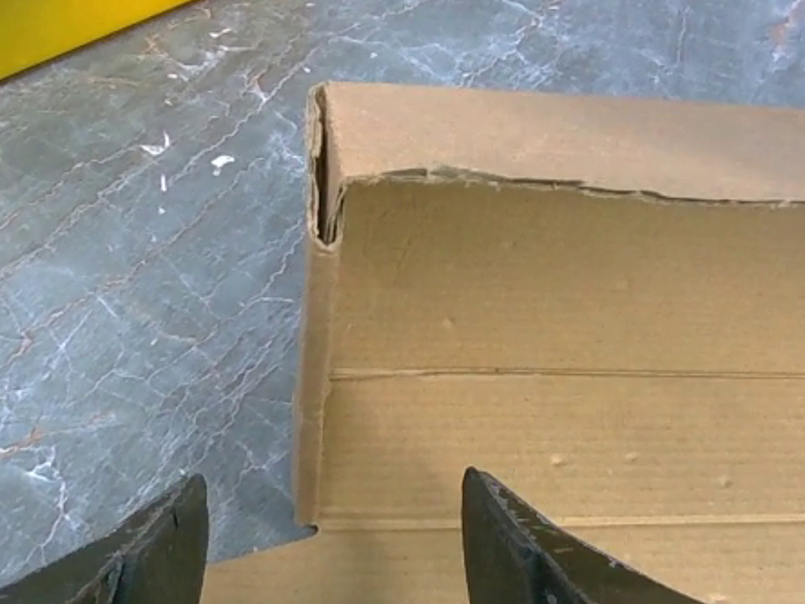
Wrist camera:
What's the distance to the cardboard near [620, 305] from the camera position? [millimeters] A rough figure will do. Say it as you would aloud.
One hundred ninety-two millimetres
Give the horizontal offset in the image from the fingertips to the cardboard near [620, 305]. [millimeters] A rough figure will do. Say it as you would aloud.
Right by seventy-eight millimetres
